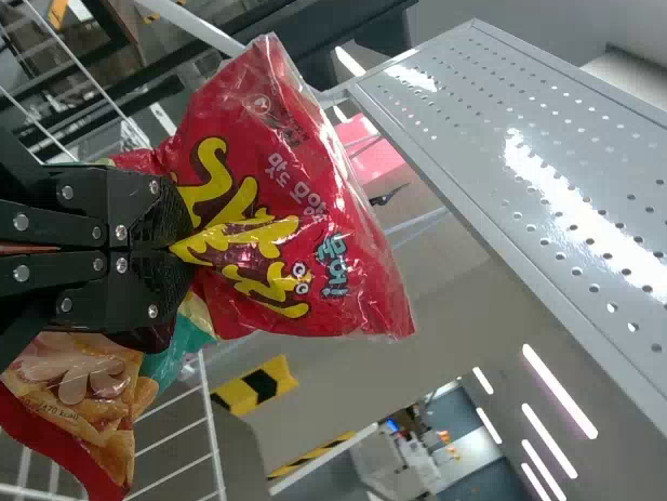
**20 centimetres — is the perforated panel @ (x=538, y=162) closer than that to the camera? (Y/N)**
N

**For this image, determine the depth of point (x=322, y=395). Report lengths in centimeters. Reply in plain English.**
Maybe 167.0 centimetres.

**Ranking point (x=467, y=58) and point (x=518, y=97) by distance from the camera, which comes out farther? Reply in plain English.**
Farther: point (x=467, y=58)

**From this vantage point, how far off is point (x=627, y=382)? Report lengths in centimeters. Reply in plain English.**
I'd estimate 23.8 centimetres.

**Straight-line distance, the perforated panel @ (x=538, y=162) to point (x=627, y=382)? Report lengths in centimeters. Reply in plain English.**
Around 19.2 centimetres.

